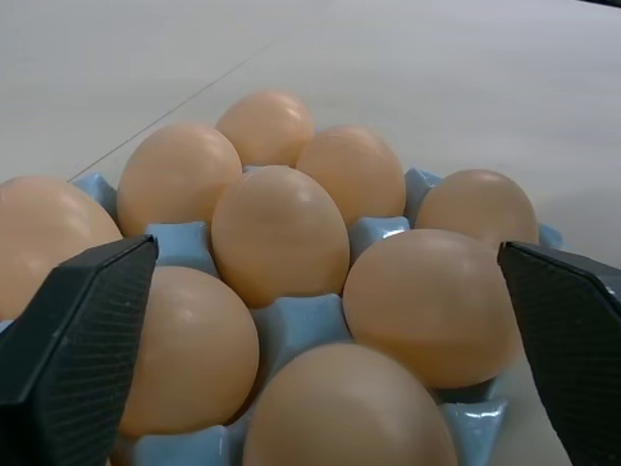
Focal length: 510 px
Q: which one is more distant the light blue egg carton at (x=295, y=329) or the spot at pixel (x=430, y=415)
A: The light blue egg carton at (x=295, y=329).
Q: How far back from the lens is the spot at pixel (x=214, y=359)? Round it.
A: Around 11cm.
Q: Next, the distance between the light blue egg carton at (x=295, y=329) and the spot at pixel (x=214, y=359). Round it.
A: Around 2cm.
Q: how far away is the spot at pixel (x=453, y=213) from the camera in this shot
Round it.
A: Around 16cm.
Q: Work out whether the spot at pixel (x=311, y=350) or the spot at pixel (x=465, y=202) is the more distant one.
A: The spot at pixel (x=465, y=202).
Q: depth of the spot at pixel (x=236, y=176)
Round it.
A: Around 16cm.
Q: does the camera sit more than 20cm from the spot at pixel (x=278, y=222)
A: No.
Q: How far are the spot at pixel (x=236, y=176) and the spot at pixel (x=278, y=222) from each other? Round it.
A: Around 3cm.
